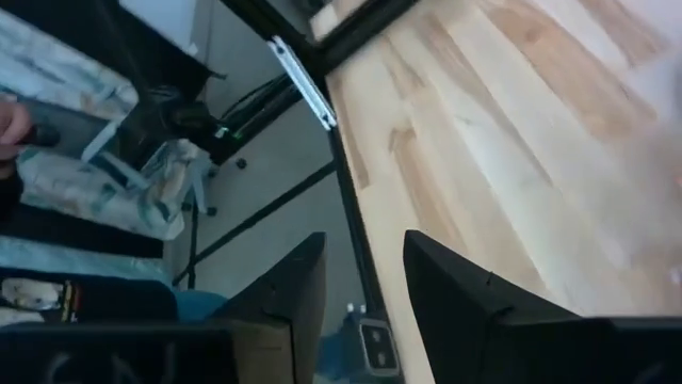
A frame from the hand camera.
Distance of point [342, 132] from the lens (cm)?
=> 49.1 centimetres.
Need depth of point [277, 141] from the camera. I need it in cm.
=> 214.1 centimetres.
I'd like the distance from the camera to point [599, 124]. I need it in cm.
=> 28.8 centimetres.
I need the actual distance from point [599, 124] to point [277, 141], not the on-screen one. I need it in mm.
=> 1961 millimetres.
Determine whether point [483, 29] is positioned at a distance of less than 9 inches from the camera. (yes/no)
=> No.
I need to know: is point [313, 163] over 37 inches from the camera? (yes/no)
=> Yes.
